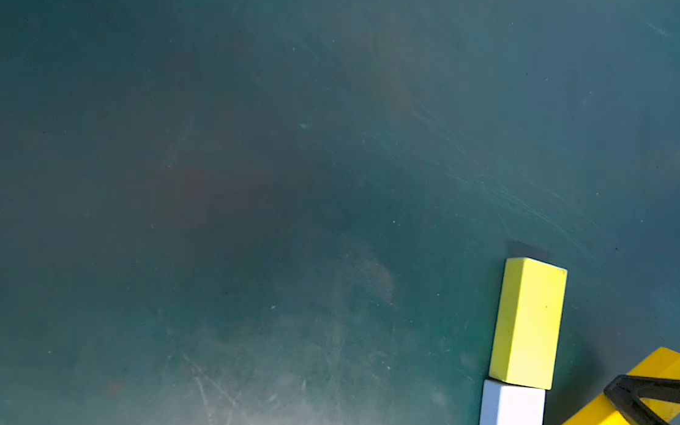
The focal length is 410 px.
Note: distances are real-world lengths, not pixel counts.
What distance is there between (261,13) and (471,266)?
147 mm

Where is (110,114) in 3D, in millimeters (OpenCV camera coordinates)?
(-86, -34, 164)

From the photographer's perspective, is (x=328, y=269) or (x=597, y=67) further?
(x=597, y=67)

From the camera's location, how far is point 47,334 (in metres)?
0.150

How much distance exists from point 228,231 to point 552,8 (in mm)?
214

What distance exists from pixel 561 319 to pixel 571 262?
31 millimetres

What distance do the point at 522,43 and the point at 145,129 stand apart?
0.194 metres

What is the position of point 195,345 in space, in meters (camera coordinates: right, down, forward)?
(-0.057, 0.050, 0.164)

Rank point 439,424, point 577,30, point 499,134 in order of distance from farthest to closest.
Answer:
point 577,30 > point 499,134 > point 439,424

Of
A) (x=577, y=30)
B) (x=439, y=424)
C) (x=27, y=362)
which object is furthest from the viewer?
(x=577, y=30)

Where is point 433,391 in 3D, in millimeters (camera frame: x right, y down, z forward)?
(46, 82, 193)

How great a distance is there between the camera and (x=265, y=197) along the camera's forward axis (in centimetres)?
17.8

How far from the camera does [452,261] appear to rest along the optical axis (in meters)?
0.203

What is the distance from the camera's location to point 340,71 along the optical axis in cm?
19.4

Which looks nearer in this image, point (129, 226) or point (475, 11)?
point (129, 226)

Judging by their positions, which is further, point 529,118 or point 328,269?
point 529,118

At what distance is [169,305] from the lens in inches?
6.40

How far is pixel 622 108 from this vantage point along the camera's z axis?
0.814 feet

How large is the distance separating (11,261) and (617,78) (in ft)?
1.035

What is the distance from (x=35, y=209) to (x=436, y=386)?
0.180m

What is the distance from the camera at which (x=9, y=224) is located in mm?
150

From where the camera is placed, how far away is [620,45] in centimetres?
25.2

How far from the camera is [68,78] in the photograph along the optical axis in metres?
0.161
